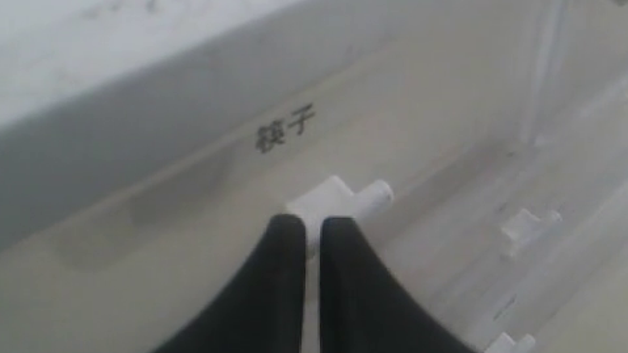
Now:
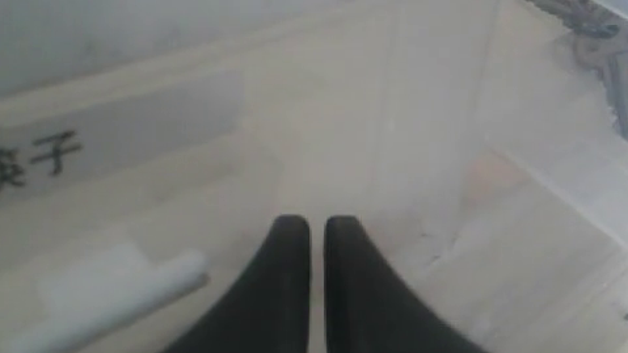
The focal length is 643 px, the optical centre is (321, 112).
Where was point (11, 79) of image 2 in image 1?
[298, 82]
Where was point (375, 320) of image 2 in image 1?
on the gripper
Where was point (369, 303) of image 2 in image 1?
on the gripper
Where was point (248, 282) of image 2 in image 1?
on the gripper
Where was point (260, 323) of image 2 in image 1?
on the gripper
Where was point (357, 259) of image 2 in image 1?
on the gripper
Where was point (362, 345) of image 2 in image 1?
on the gripper
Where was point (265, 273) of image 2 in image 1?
on the gripper
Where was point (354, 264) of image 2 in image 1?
on the gripper
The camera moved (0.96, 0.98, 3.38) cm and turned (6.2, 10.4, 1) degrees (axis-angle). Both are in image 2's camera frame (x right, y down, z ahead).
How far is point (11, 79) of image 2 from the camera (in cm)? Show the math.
Same point in image 1: (298, 82)
Lens distortion: small
Corrected for the turn = (298, 82) rotated by (-6.2, -10.4, -1) degrees = (179, 153)
Shift in x = 179 - 11 = 168 px
Pixels from centre = 179 - 321 = -142 px
Depth = (focal length * move right - pixels from centre * move ahead) / shift = (643 * 0.96 - (-142) * 3.38) / 168 = (617.28 - (-479.96)) / 168 = 1097.24 / 168 = 6.5 cm
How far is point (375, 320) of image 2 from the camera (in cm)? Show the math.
Same point in image 1: it moves with the camera, so can't triangulate
Estimated depth ~ 7.7 cm
